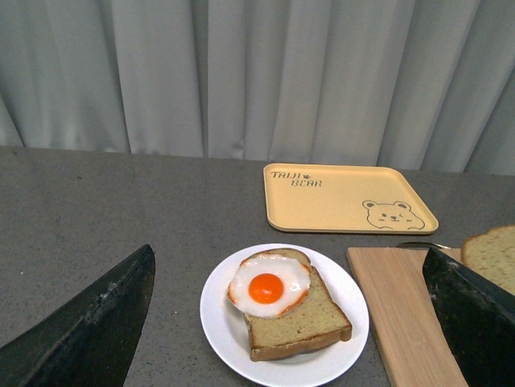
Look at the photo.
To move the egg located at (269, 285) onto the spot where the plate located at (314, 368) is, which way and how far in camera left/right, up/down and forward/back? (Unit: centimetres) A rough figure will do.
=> 4 cm to the right / 7 cm down / 4 cm back.
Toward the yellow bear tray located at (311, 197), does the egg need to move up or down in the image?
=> Up.
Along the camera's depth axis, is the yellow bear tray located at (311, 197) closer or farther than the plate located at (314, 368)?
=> Farther.
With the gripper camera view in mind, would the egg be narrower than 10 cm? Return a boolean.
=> True
